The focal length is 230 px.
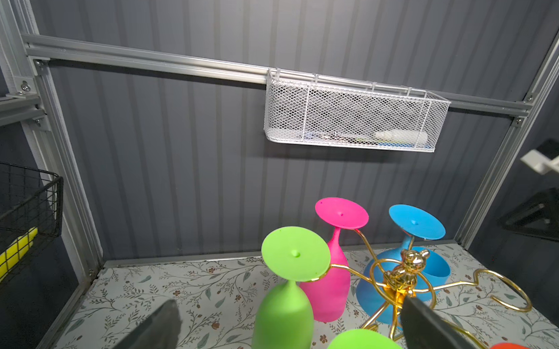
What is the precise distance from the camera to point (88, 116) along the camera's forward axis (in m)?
0.493

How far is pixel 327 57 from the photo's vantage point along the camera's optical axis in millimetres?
515

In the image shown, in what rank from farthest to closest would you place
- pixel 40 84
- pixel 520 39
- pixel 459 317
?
pixel 520 39 > pixel 459 317 > pixel 40 84

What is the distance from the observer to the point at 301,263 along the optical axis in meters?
0.233

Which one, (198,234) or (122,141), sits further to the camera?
(198,234)

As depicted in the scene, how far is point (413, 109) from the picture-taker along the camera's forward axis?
1.494 feet

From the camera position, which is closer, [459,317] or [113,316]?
[113,316]

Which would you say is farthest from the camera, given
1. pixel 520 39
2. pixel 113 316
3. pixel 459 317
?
pixel 520 39

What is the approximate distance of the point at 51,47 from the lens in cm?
42.6

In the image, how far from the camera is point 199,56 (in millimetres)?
480

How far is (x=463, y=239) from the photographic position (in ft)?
2.666

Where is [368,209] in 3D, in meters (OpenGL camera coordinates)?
(0.289, -0.106, -0.713)

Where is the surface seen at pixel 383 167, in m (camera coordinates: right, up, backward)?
(0.311, 0.019, -0.657)

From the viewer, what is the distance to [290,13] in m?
0.472

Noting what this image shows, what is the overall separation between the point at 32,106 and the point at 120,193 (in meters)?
0.216

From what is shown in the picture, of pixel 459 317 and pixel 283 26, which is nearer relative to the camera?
pixel 283 26

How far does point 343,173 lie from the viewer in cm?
64.5

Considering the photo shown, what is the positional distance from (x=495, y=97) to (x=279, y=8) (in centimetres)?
64.7

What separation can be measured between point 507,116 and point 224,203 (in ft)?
2.867

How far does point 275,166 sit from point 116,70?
38.0cm

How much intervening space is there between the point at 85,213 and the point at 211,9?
1.706ft

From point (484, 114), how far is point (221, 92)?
2.422 feet

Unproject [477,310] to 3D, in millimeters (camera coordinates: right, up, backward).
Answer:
(511, -327, -544)
